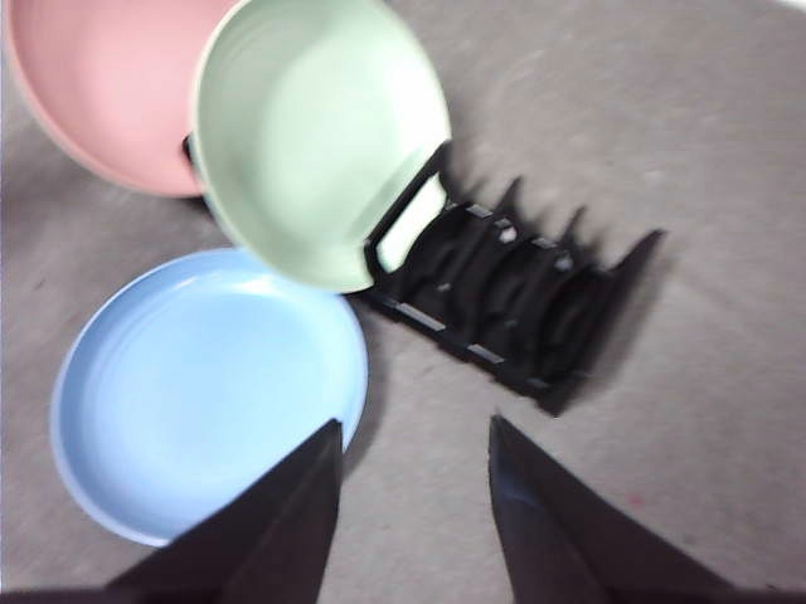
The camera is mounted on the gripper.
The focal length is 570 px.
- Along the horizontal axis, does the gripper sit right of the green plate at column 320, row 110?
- yes
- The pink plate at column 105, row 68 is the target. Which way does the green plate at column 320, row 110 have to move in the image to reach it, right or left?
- left
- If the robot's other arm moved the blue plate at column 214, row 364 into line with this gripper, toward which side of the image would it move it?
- right
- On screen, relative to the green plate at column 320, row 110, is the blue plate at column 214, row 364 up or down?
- down
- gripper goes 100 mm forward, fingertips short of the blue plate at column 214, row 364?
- yes
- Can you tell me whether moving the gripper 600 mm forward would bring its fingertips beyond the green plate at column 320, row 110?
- yes
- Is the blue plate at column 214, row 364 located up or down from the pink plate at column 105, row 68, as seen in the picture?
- down
